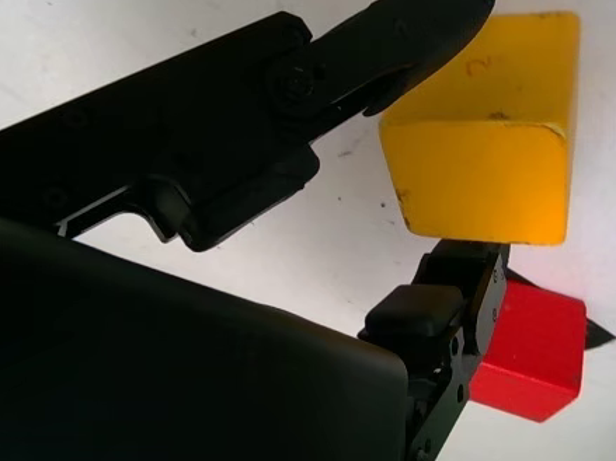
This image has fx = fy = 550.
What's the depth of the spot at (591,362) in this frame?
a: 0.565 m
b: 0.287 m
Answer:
b
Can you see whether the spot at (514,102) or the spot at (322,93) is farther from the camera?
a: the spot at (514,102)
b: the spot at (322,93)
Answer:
a
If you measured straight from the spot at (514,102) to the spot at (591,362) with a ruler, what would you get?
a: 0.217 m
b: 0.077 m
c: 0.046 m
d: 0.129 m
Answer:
a
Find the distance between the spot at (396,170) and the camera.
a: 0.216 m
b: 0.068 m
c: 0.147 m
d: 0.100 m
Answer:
c
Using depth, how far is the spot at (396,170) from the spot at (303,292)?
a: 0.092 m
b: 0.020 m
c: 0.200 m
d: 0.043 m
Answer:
c
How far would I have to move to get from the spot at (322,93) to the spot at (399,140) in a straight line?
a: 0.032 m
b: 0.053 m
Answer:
b
